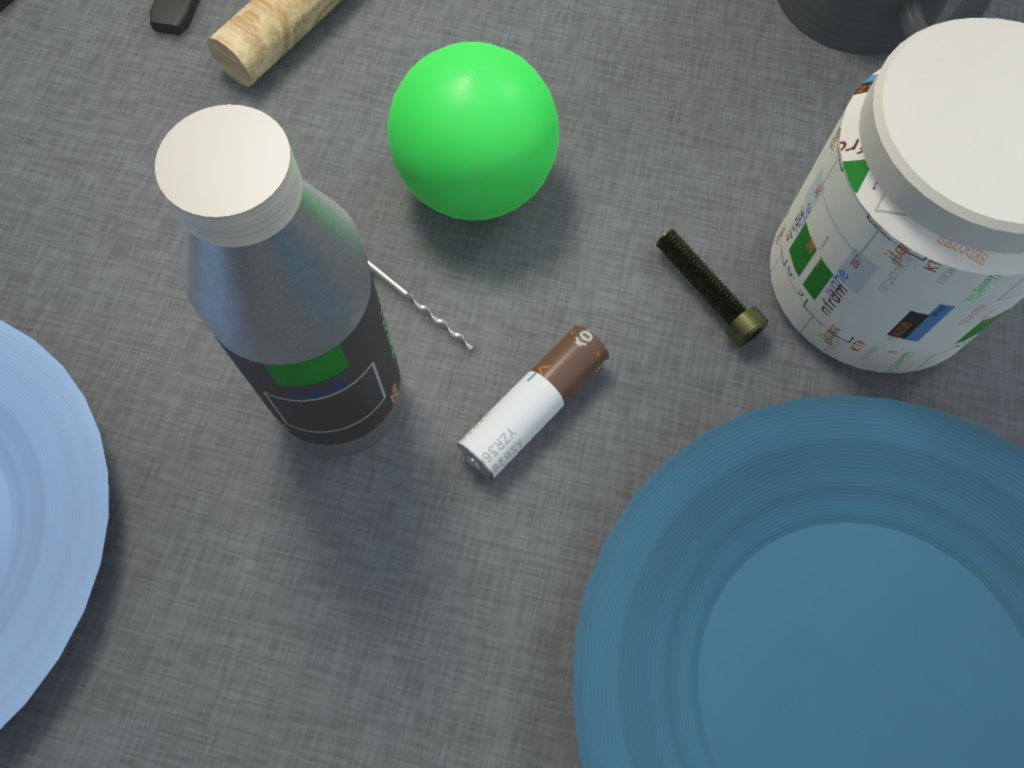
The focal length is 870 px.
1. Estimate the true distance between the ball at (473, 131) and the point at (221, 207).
13.7 cm
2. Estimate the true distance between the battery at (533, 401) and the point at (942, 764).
18.1 cm
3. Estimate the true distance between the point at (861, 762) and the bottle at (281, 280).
23.9 cm
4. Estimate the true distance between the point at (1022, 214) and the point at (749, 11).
20.7 cm
